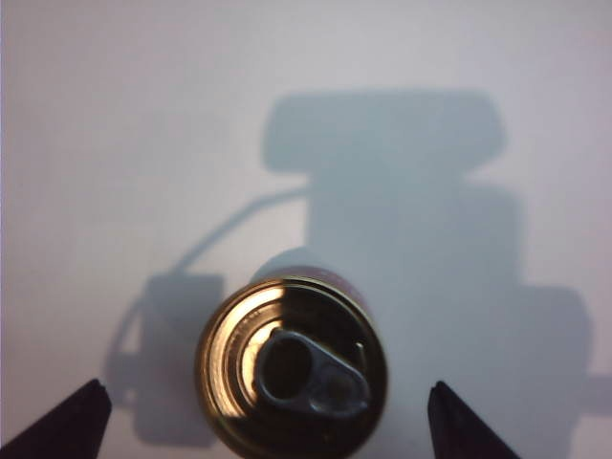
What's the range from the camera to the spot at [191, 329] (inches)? Roughly 6.6 inches
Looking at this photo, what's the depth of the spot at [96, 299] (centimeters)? Roughly 17.0 centimeters
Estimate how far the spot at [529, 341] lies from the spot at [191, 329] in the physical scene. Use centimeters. Roughly 12.4 centimeters
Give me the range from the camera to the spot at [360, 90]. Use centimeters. Roughly 16.1 centimeters
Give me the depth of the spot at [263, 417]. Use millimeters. Roughly 126 millimeters
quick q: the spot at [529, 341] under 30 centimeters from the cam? Yep
